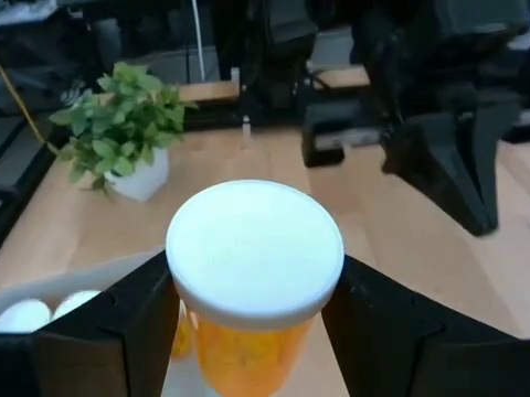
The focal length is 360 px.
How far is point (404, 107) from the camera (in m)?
0.238
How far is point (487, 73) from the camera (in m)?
0.233
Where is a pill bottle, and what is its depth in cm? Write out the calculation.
Pixel: (255, 280)
Endpoints: (176, 288), (335, 288)
Apparent span = 335 - 176 = 159 px
True span ≈ 3.7 cm
Depth = focal length × true span / apparent span = 360 × 3.7 / 159 = 8.4 cm
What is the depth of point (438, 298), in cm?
30.7
